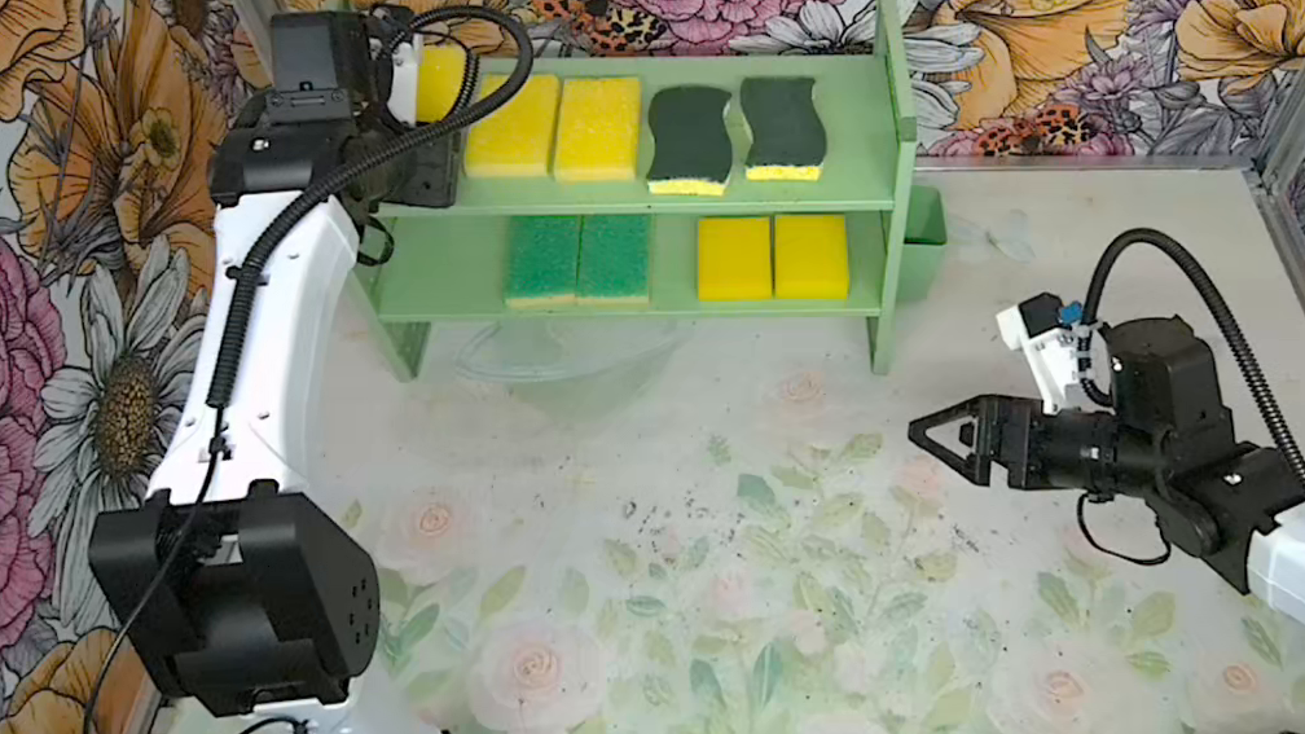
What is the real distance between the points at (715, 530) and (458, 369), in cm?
33.4
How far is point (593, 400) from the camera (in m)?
1.032
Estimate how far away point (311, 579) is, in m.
0.447
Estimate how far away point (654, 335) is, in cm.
107.6
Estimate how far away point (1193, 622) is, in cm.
87.6
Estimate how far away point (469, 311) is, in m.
0.942
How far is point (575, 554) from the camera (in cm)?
92.4
